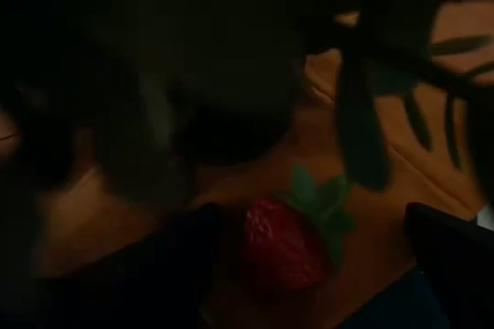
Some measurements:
**Question:** Sideways, where's the red toy strawberry compared to the fingertips? Measure in cm.
**Answer:** 0.6 cm to the left

